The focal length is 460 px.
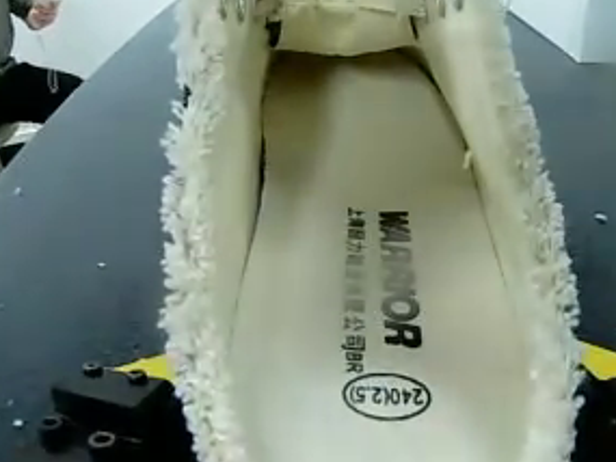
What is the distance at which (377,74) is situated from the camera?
0.18 meters

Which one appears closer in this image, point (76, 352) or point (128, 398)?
point (128, 398)

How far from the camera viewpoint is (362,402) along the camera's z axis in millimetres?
89

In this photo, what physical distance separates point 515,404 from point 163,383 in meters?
0.07

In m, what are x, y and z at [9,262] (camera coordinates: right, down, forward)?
(-0.139, 0.018, 0.177)

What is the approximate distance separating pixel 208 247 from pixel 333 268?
43 millimetres

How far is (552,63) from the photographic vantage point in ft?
0.87

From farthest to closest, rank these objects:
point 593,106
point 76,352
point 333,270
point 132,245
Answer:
point 593,106
point 132,245
point 76,352
point 333,270

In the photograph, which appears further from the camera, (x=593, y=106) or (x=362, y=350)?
(x=593, y=106)

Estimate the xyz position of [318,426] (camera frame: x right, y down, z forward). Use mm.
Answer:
(1, 39, 85)

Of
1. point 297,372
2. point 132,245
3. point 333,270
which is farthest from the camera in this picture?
point 132,245

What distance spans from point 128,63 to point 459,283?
0.35 meters

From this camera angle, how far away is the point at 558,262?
76mm

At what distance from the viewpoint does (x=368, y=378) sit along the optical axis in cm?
9.3

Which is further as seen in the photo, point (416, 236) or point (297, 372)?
point (416, 236)

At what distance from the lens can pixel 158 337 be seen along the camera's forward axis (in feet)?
0.46

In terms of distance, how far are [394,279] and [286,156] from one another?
0.06 metres

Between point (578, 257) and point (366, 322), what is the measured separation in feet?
0.29

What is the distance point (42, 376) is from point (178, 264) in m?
0.10

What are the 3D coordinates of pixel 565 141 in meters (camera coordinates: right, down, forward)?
(0.125, -0.043, 0.195)

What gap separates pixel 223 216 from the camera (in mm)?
97

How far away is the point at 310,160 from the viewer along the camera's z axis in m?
0.15

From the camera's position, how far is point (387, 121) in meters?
0.16
